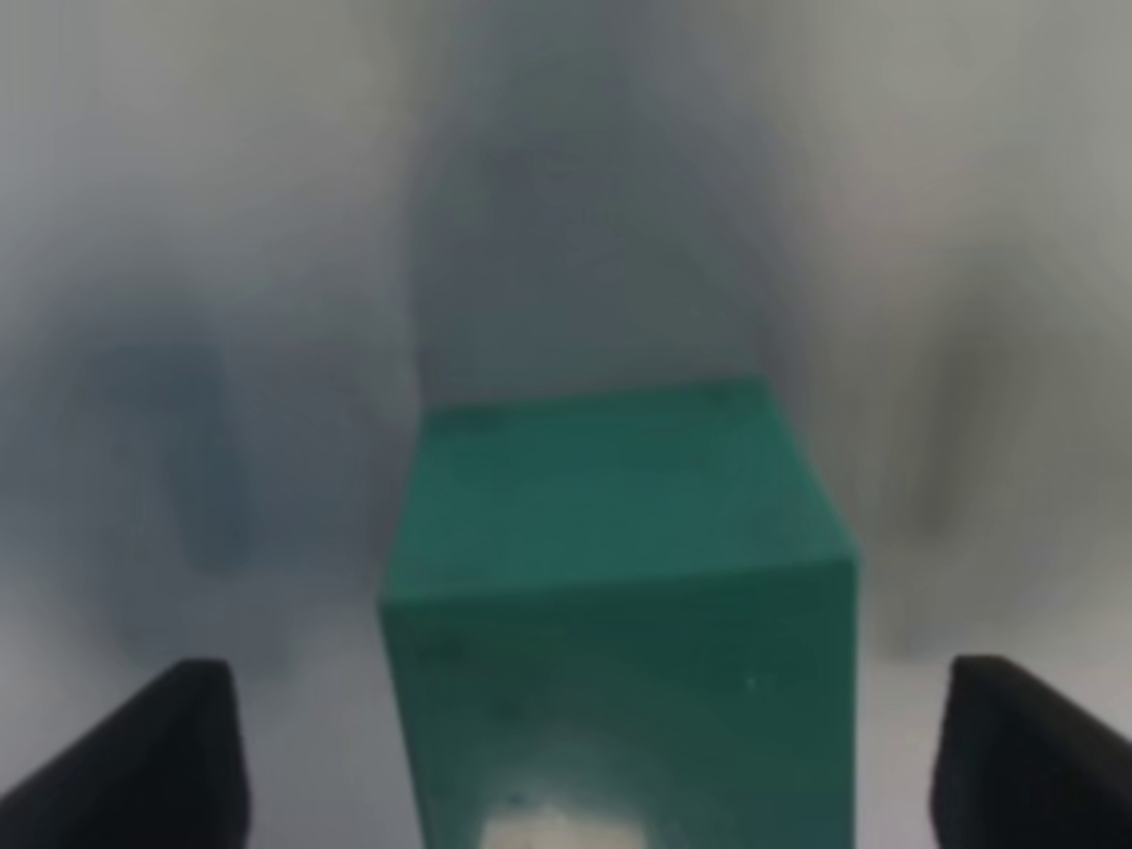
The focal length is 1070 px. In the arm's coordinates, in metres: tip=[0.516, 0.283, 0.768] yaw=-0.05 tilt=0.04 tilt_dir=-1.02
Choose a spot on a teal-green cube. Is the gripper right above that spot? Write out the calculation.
Teal-green cube: pixel (619, 600)
Spot straight below the gripper: (604, 692)
Error right in the picture: about 0.000 m
Error up in the picture: about 0.027 m
Picture right, in the arm's axes = (cos(yaw), sin(yaw)) = (cos(-0.05), sin(-0.05)) = (0.999, -0.050)
Picture up, in the arm's axes = (-sin(yaw), cos(yaw)) = (0.050, 0.999)
Move = error right * picture right + error up * picture up = 0.000 * (0.999, -0.050) + 0.027 * (0.050, 0.999) = (0.001, 0.027) m
New position = tip + move = (0.516, 0.283) + (0.001, 0.027) = (0.517, 0.310) m
Length of the move = sqrt(0.001^2 + 0.027^2) = 0.027 m
Lined up (within 0.02 m)? 0.027 >= 0.02, so no
